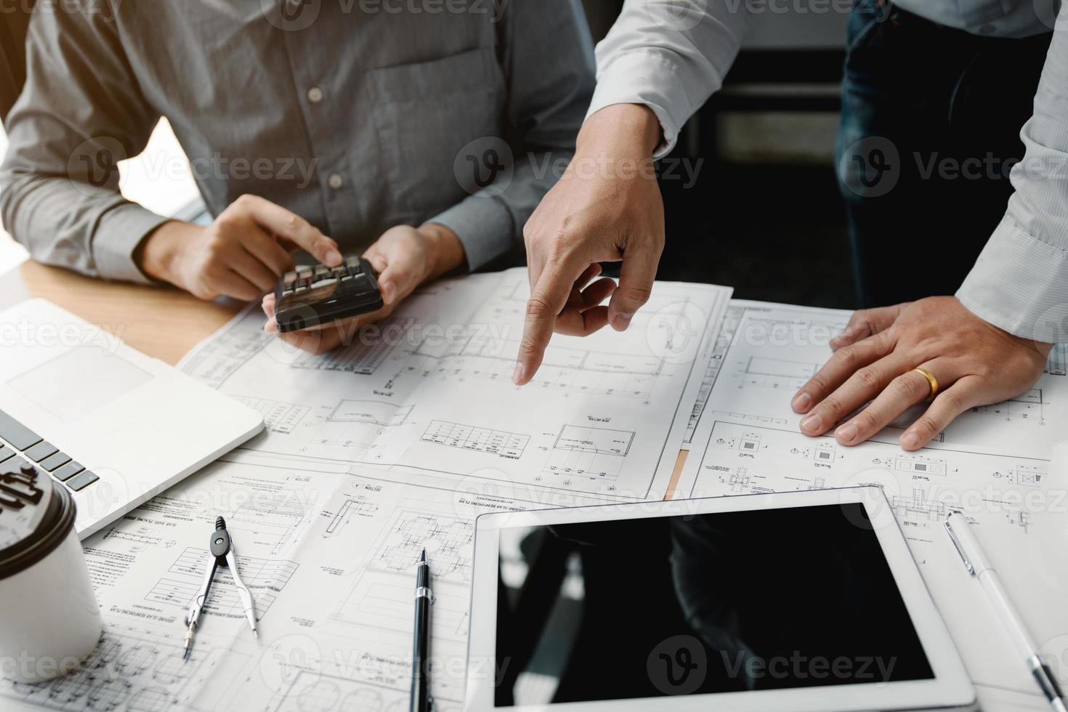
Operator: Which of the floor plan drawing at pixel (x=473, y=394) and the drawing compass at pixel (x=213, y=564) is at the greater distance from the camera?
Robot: floor plan drawing
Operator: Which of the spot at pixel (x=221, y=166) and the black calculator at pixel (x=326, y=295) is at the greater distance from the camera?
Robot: spot at pixel (x=221, y=166)
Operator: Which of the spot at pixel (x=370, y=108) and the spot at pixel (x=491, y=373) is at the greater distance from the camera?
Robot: spot at pixel (x=370, y=108)
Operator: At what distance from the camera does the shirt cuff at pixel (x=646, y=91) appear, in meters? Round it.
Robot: 0.78
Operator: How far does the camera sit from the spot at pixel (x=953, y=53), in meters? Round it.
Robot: 0.88
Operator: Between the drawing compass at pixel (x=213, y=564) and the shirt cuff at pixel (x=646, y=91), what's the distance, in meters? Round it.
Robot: 0.45
